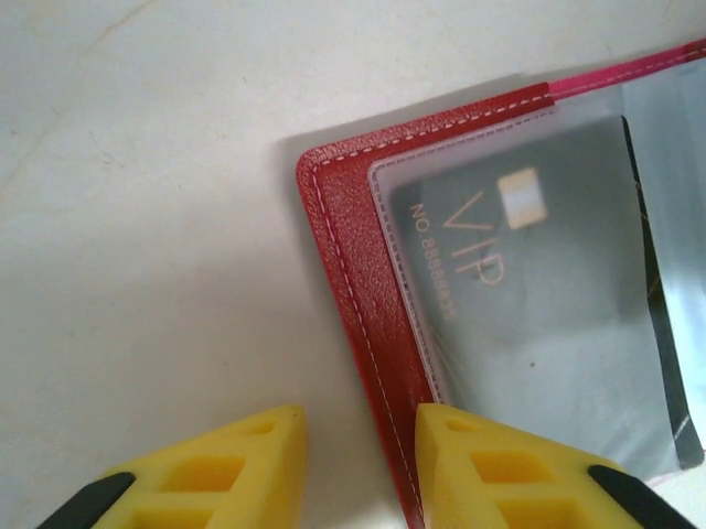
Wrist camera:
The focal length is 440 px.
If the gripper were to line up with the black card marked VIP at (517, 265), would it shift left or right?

Right.

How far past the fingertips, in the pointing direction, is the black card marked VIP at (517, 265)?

0.7 inches.

